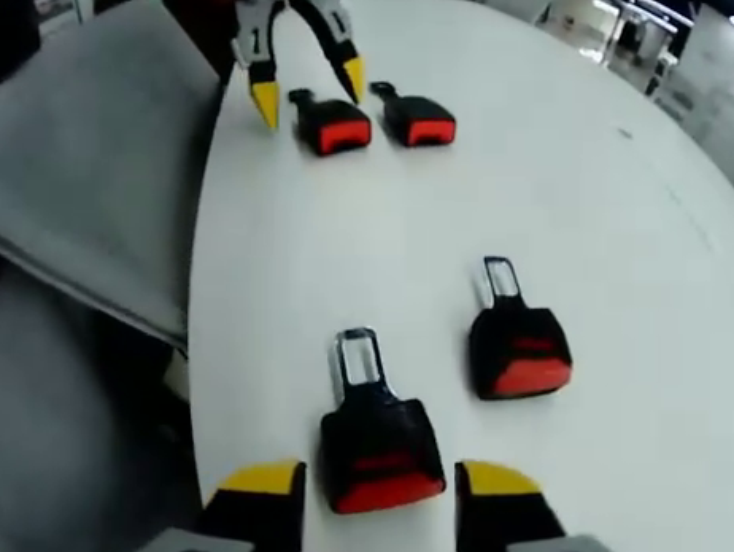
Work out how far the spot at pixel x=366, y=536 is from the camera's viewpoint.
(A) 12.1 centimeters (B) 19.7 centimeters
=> A
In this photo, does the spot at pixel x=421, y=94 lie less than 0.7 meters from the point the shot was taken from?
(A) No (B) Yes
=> B
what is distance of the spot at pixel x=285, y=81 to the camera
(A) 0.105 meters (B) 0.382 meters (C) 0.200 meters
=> B
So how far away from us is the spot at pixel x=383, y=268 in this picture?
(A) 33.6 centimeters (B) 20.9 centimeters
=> B
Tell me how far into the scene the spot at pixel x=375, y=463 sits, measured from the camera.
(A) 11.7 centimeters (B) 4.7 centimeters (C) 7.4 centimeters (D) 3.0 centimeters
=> A
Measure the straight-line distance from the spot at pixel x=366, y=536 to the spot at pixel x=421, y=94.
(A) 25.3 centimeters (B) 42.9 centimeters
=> B
